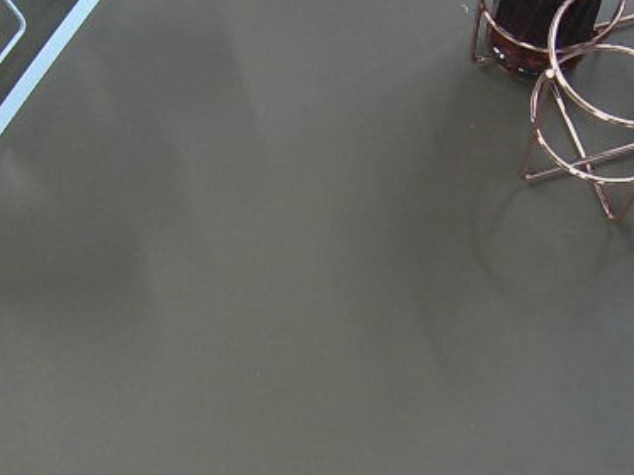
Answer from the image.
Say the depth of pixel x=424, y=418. 426 mm.
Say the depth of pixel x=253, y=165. 498 mm.
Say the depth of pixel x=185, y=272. 474 mm.
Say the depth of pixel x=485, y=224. 468 mm.
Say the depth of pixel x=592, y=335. 435 mm.
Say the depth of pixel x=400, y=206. 478 mm.
